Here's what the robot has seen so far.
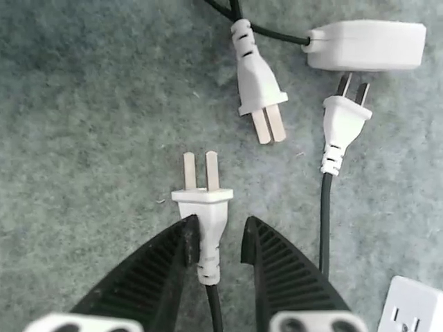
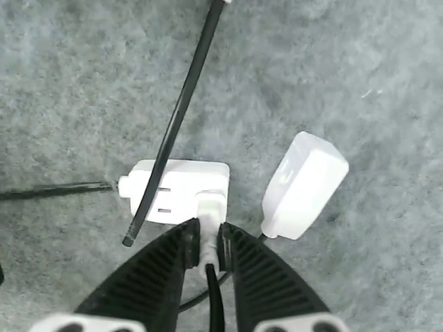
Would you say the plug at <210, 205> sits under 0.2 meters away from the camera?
Yep.
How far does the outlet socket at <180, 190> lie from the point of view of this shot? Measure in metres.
Roughly 0.153 meters.
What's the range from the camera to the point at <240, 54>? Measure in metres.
Roughly 0.148 meters.
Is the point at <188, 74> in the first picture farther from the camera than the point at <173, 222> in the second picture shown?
Nope.
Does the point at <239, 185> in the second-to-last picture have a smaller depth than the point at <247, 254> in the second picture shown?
Nope.
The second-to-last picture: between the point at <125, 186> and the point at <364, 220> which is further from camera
The point at <364, 220>.
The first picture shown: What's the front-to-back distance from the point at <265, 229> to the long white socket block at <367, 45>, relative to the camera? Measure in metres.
Roughly 0.022 meters.
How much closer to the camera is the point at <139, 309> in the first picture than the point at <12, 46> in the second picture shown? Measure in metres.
0.060 meters.
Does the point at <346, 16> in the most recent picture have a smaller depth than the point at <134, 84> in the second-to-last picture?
Nope.
